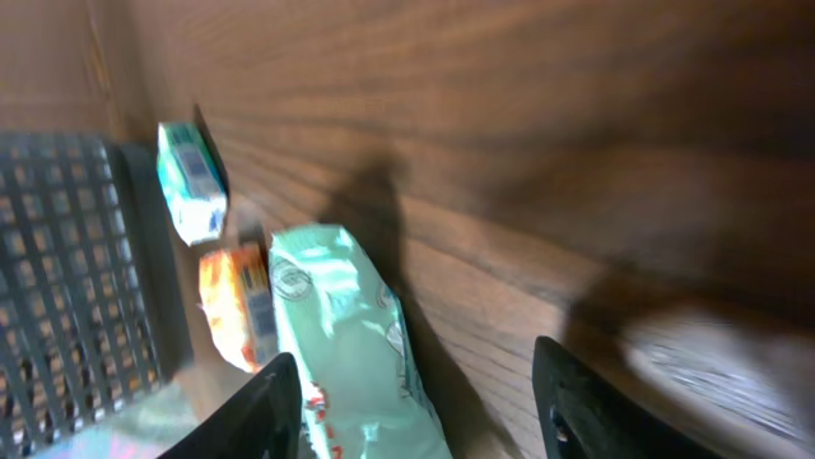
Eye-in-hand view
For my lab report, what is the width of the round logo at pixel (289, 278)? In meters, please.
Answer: 0.014 meters
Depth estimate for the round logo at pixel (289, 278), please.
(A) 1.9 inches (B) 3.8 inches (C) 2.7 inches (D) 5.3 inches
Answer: D
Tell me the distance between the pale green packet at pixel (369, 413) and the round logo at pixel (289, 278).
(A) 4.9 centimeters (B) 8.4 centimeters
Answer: A
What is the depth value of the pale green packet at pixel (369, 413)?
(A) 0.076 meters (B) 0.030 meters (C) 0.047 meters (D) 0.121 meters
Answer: D
